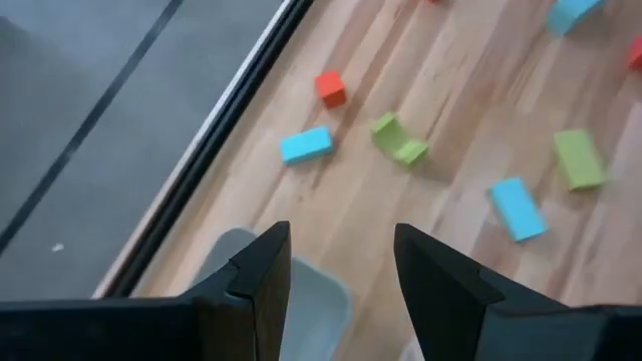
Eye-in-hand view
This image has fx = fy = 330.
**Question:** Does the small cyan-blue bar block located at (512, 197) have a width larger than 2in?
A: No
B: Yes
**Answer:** A

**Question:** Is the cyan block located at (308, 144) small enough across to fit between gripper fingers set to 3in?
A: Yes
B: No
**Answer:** A

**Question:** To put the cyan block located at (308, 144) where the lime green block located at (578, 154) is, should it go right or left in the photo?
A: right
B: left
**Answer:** A

